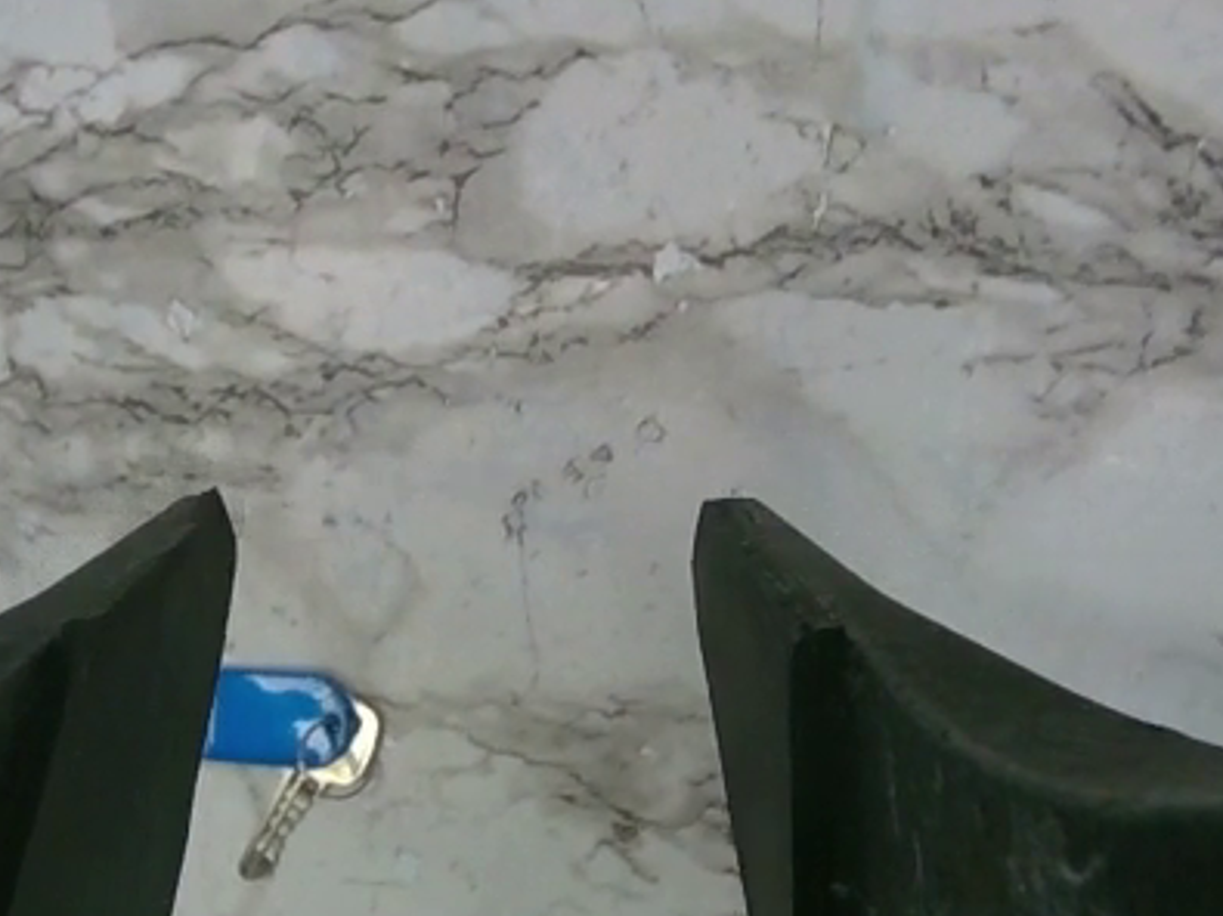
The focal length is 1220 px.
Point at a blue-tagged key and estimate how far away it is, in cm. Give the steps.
Position in the image: (274, 716)
Edges: (279, 766), (287, 671)
Apparent size = √((287 − 279)² + (766 − 671)²) = 95 px
Physical size ≈ 2.2 cm
Distance = focal length × physical size / apparent size = 1220 × 2.2 / 95 = 28.3 cm
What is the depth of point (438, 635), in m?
0.28
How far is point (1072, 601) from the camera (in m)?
0.24
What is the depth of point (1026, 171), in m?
0.24
